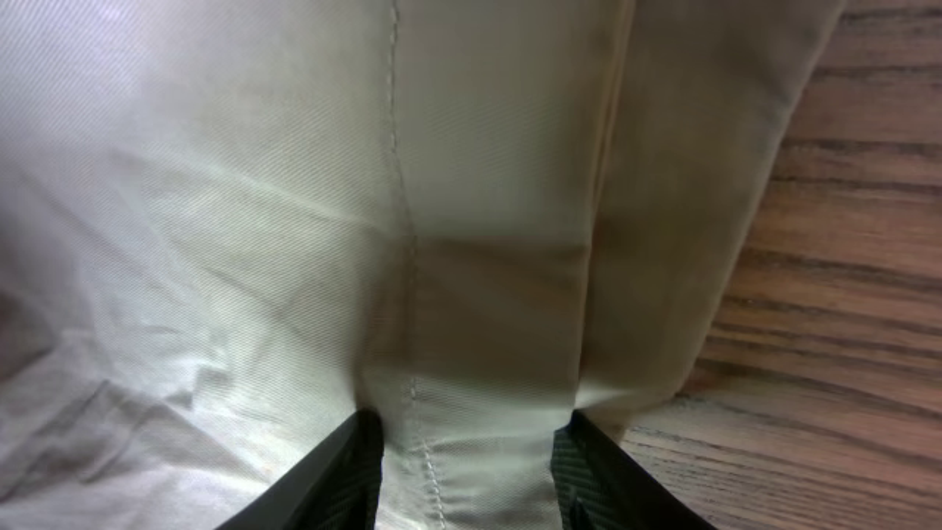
What offset, measured in the gripper's frame, separates the fingertips from the shorts near <471, 221> in cm? Round it. Reply in plain English.
I'd say 0 centimeters right, 5 centimeters up and 0 centimeters back.
